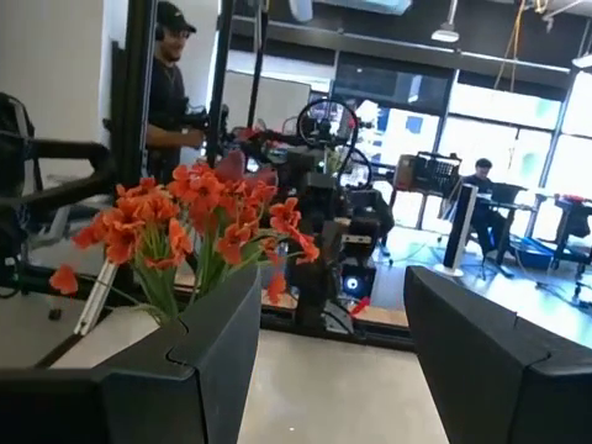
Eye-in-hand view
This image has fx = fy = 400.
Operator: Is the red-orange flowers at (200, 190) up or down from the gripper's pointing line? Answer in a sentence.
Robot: Move the gripper down.
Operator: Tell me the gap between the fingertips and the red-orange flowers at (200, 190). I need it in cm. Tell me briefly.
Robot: 30.8 centimetres away.
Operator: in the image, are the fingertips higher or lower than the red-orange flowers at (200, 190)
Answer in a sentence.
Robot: The fingertips are lower in the image.
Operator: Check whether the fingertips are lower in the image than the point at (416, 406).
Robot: No.
